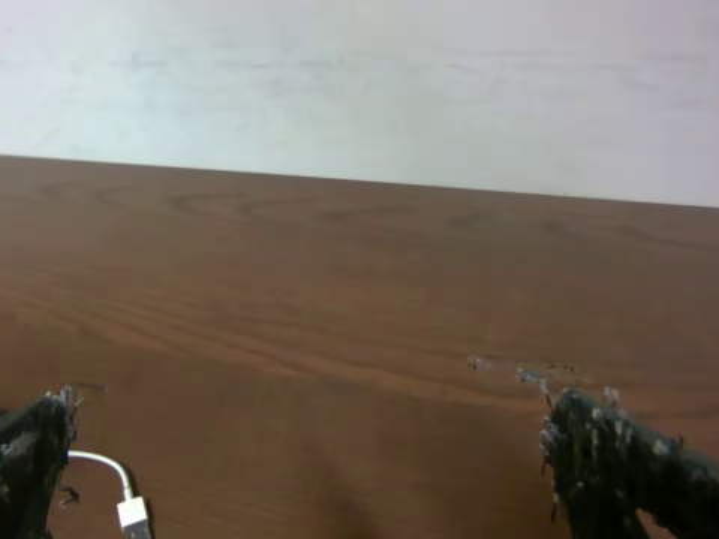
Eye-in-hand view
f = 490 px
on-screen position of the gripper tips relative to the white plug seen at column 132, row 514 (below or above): above
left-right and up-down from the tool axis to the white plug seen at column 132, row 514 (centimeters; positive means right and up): (-8.6, -15.3)
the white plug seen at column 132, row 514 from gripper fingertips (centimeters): 20.5
